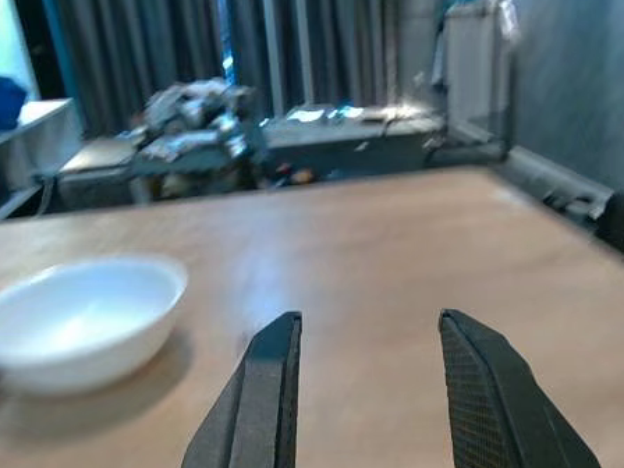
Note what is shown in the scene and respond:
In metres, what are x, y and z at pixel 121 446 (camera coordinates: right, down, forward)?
(-0.112, 0.125, 0.326)

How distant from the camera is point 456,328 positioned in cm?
10.1

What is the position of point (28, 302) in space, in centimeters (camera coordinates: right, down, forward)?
(-22.1, 5.3, 43.6)

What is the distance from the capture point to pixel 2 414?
14.19 inches

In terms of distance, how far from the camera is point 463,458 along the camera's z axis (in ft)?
0.292

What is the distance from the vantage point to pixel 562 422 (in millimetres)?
75

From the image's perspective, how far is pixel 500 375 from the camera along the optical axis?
81 mm

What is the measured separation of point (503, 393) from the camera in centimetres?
7.7

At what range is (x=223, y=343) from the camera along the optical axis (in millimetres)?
423

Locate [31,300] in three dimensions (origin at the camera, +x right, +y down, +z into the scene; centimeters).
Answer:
(-22.0, 5.2, 43.8)

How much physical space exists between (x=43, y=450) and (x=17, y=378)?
47 millimetres

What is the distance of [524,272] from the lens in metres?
0.497

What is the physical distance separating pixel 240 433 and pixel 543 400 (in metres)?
0.042

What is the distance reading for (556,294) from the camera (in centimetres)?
45.2
